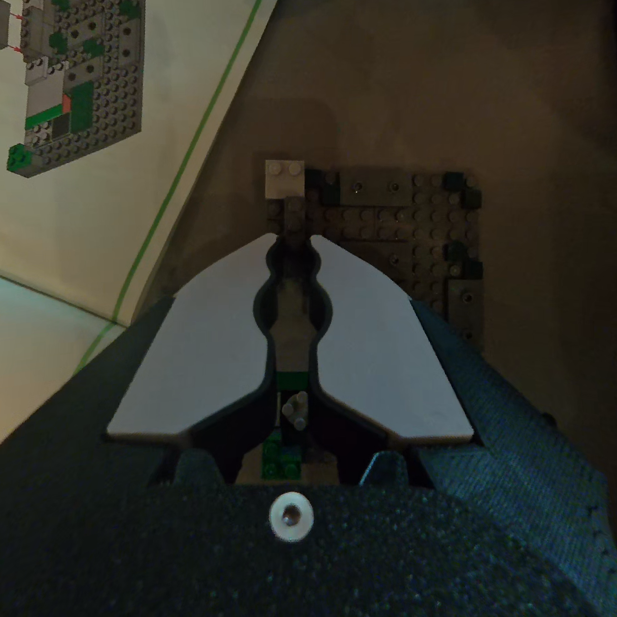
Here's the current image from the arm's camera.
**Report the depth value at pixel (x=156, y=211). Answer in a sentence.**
Pixel (x=156, y=211) sits 15.5 cm from the camera.

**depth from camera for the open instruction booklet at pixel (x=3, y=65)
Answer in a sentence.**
The depth of the open instruction booklet at pixel (x=3, y=65) is 14.4 cm.

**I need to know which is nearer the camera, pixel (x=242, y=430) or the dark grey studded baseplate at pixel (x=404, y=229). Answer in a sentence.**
Comparing pixel (x=242, y=430) and the dark grey studded baseplate at pixel (x=404, y=229), the smaller distance from the camera belongs to pixel (x=242, y=430).

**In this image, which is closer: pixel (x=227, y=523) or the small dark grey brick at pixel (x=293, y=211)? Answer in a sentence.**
For pixel (x=227, y=523) versus the small dark grey brick at pixel (x=293, y=211), closer to the camera is pixel (x=227, y=523).

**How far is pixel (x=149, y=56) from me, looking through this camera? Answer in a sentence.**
Pixel (x=149, y=56) has a depth from the camera of 14.9 cm.

